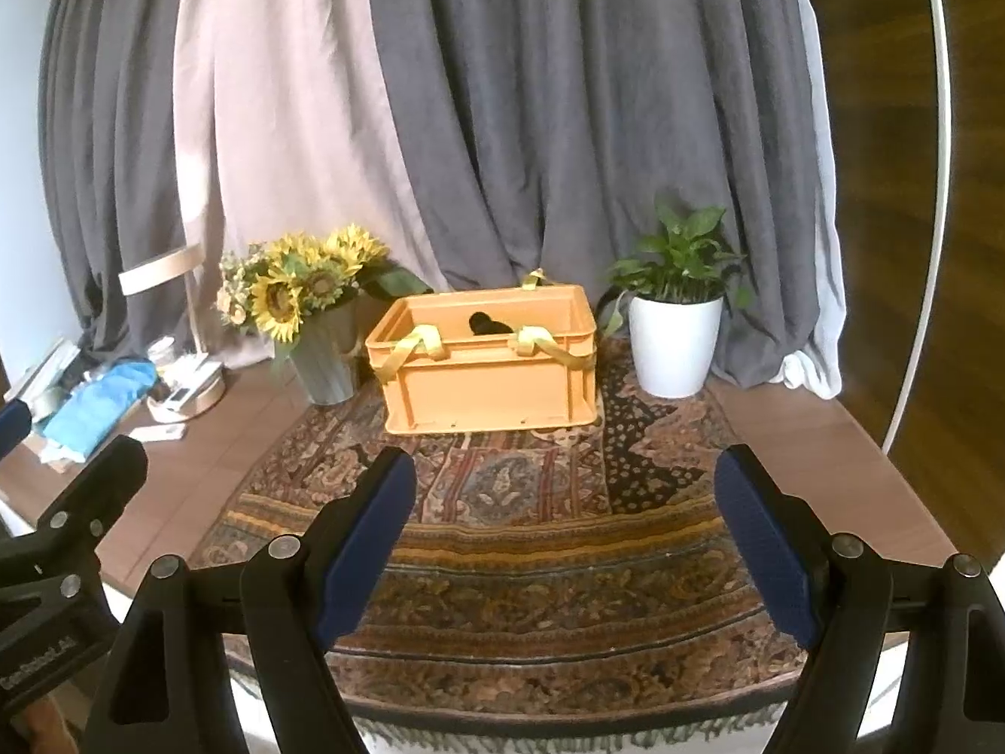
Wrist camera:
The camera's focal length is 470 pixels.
orange crate (x, y): (491, 372)
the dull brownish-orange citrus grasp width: can't see any dull brownish-orange citrus
